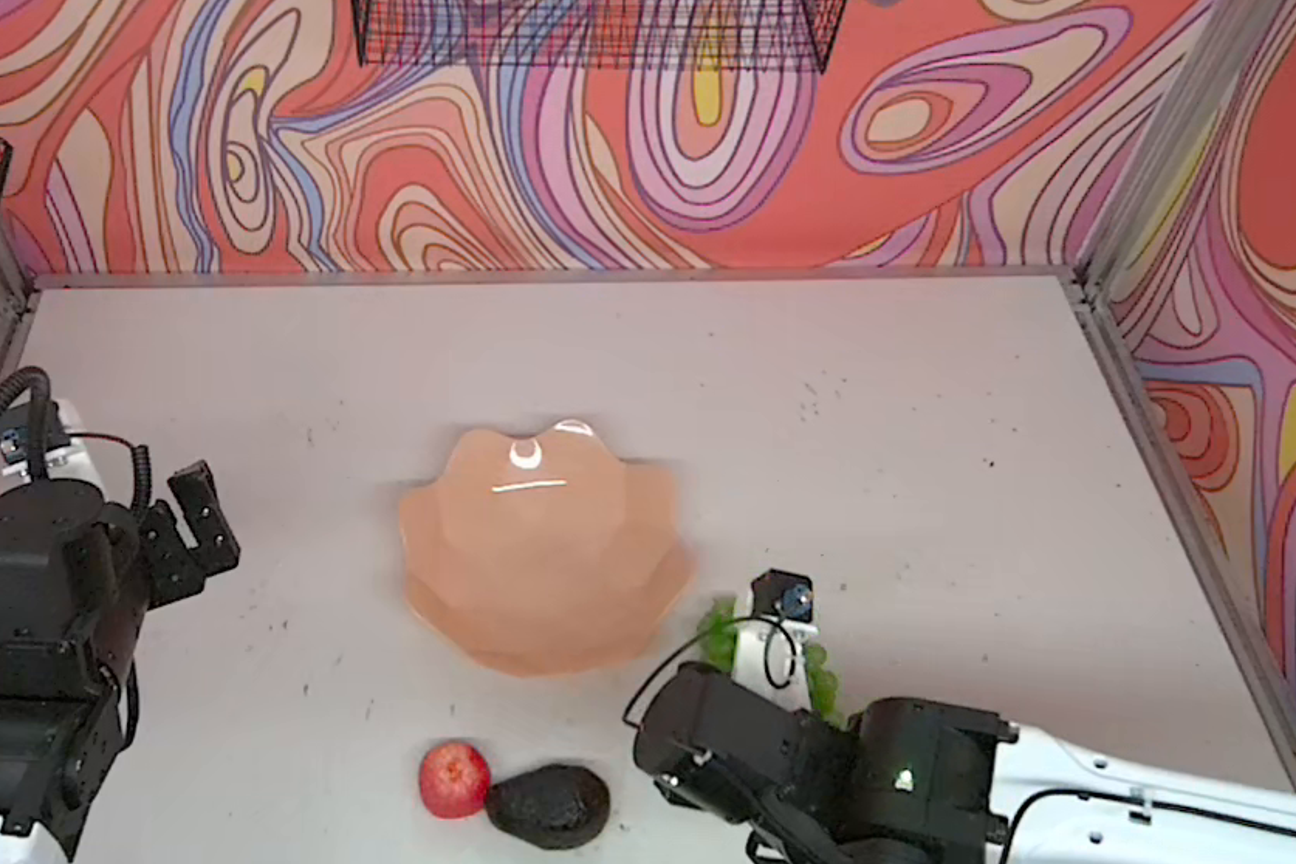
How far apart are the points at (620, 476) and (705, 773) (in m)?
0.478
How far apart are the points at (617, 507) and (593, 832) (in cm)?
28.8
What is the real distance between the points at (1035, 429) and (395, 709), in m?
0.674
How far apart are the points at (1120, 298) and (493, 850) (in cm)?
92.6
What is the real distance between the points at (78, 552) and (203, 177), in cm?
69.8
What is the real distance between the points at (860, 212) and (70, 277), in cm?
87.4
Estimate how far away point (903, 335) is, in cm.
120.9
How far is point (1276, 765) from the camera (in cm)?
91.0
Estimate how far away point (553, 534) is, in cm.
100.7
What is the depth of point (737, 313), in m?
1.229
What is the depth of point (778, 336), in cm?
119.9
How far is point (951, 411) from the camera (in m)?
1.129
